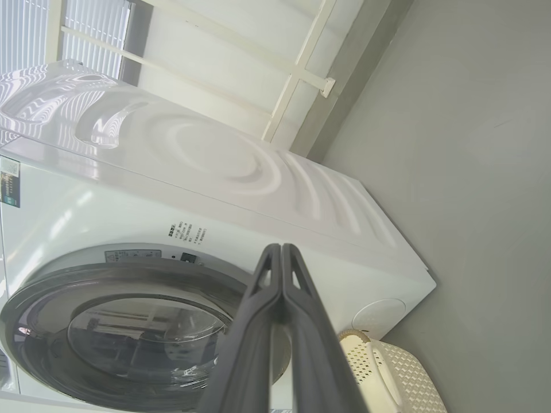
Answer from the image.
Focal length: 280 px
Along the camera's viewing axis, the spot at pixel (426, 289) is 53.7cm out.
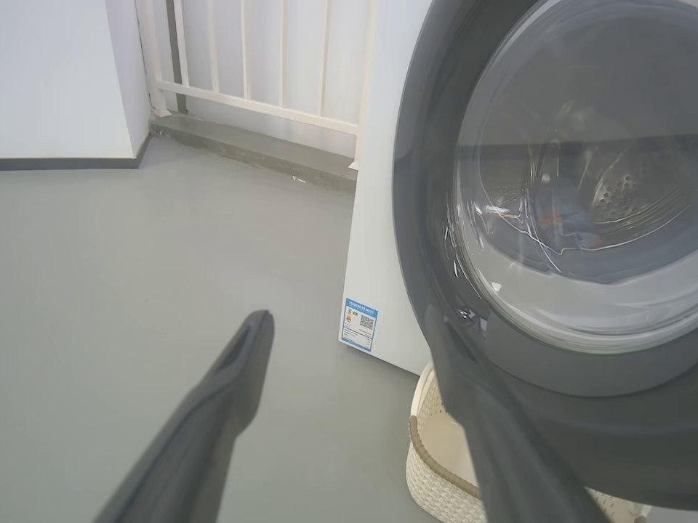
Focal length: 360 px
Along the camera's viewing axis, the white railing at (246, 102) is 147.3cm out.
